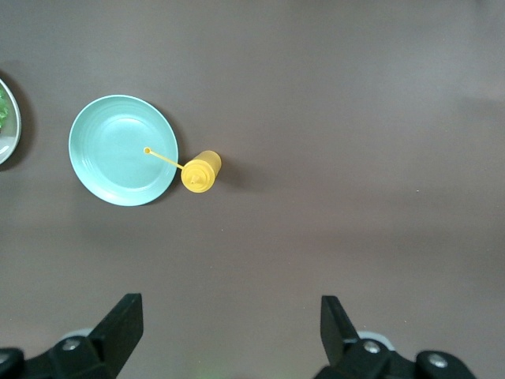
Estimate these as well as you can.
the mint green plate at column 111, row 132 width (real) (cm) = 19.5
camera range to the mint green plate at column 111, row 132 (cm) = 55.4
